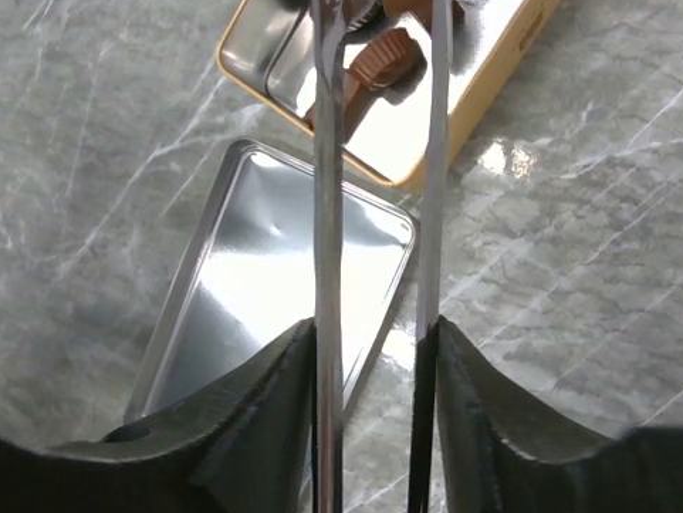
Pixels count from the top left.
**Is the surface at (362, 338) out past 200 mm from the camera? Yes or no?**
Yes

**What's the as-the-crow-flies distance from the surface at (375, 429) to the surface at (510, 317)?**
94 mm

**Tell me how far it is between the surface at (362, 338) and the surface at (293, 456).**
183 mm

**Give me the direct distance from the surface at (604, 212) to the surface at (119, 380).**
297 mm

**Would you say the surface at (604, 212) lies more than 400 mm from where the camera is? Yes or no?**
No

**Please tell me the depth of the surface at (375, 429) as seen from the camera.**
296 mm

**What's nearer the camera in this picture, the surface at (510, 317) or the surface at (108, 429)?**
The surface at (510, 317)

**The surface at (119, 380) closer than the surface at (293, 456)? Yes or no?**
No

